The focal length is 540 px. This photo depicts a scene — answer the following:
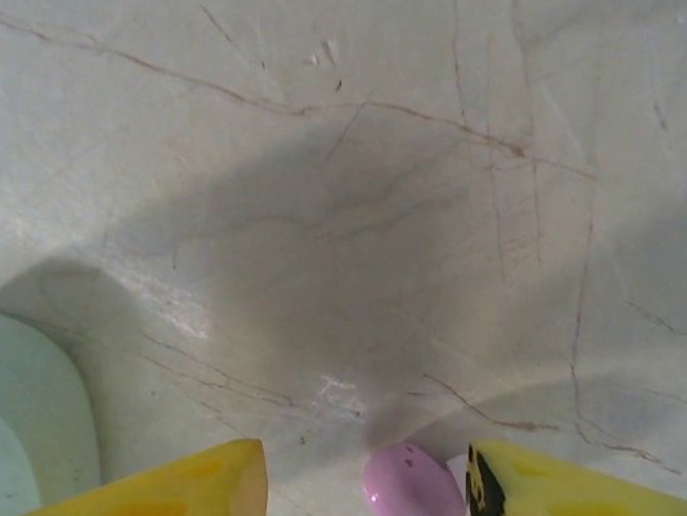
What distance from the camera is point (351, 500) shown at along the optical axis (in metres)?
0.113

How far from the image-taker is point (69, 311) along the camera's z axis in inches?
4.05

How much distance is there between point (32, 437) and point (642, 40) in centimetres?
11.5

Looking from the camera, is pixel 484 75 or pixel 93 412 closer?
pixel 484 75

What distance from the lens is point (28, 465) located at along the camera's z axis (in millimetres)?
85

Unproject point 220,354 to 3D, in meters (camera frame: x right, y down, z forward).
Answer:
(-0.023, 0.018, 0.104)

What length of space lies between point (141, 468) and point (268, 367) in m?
0.037

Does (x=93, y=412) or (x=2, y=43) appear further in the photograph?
(x=93, y=412)

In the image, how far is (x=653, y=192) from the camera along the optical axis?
91 millimetres

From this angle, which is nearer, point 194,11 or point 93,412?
point 194,11

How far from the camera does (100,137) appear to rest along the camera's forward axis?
0.303ft

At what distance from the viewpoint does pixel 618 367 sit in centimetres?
10.1

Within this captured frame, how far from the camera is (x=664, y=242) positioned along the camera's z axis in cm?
9.3

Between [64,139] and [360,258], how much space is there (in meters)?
0.054

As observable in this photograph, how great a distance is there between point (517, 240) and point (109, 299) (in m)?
0.075

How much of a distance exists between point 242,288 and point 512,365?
0.172ft

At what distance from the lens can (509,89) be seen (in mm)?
87

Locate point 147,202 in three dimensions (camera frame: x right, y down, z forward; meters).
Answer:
(-0.034, -0.010, 0.096)

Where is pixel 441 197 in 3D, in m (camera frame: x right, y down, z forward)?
(0.017, -0.010, 0.093)

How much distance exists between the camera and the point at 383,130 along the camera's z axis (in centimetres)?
9.0

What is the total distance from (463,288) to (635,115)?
40 mm
